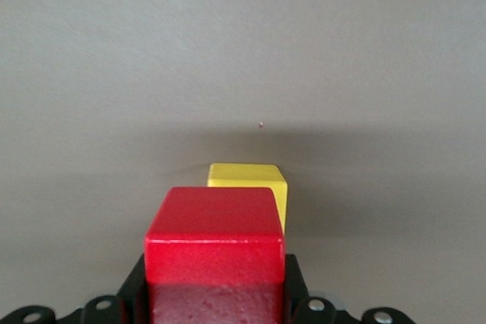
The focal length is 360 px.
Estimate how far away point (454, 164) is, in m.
0.28
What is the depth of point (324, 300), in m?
0.12
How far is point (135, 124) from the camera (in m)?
0.26
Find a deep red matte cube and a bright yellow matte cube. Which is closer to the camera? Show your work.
Deep red matte cube: at (214, 239), depth ≈ 13.0 cm
Bright yellow matte cube: at (224, 174), depth ≈ 23.7 cm
Compare the depths: 13.0 < 23.7
Closer: deep red matte cube
